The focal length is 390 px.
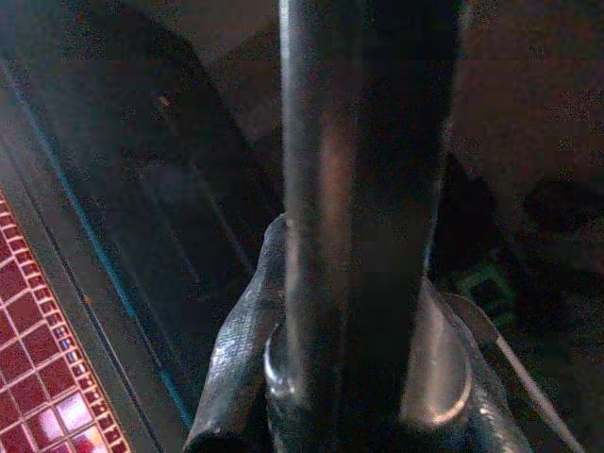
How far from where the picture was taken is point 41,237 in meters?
0.58

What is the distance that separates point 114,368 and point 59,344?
0.08m

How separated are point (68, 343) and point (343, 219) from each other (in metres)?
0.62

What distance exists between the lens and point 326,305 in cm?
5.3

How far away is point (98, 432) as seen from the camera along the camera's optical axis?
0.53m

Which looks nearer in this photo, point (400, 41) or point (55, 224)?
point (400, 41)

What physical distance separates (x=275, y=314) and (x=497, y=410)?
0.04 meters

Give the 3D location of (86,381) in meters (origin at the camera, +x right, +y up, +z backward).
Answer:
(-0.304, -0.214, -0.535)

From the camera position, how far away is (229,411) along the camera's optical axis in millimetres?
55

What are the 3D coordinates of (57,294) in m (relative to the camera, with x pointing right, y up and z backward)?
(-0.359, -0.097, -0.558)

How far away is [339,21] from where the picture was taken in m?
0.04

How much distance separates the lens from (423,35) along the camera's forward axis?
0.04 m

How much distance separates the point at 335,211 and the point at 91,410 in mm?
620

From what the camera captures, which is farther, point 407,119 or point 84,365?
point 84,365

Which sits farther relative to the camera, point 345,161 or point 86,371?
point 86,371

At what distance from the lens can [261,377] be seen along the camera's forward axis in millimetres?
58

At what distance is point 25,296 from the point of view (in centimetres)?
54.5
